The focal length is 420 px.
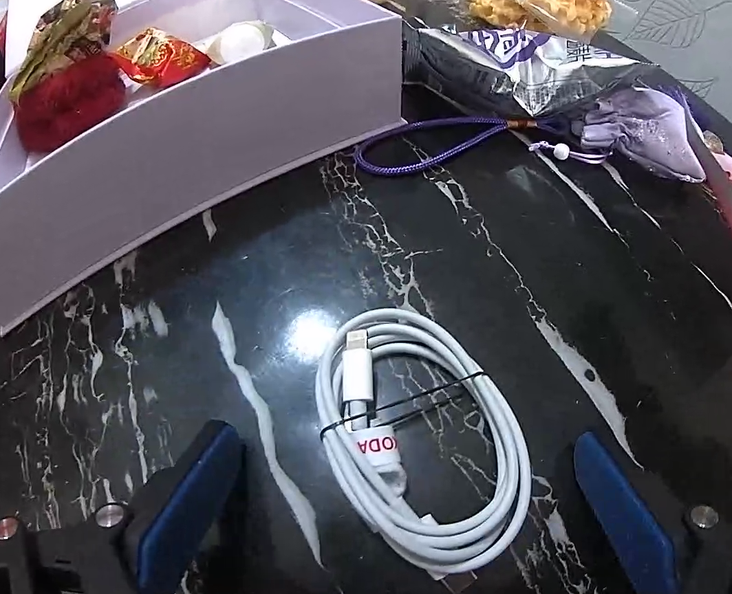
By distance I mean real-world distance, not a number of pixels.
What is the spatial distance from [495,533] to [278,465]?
0.064m

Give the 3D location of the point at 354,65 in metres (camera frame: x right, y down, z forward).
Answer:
(-0.007, -0.097, 0.158)

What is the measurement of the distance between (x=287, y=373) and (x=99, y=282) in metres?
0.100

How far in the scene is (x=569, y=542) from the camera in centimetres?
9.4

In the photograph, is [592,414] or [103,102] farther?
[103,102]

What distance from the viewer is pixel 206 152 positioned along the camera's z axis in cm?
15.4

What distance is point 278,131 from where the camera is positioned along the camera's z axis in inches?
6.51

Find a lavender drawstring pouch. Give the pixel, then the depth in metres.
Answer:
[647,130], 0.154 metres

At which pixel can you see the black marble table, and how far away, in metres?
(544, 268), 0.146 metres

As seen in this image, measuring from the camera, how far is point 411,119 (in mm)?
200

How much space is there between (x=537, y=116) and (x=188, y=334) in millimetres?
179

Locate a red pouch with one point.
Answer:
(69, 103)

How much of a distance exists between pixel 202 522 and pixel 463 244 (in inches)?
4.96

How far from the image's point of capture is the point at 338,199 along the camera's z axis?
171 millimetres

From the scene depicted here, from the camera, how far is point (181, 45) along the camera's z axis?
0.745 ft

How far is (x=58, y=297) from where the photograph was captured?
15.4 centimetres

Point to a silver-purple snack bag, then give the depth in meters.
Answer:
(517, 62), 0.167 meters

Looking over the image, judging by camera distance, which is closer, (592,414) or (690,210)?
(592,414)

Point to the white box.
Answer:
(186, 165)

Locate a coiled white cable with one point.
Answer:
(427, 447)

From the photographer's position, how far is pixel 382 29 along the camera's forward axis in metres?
0.151

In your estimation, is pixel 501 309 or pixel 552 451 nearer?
pixel 552 451

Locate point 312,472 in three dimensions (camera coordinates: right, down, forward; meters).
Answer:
(-0.016, 0.050, 0.113)
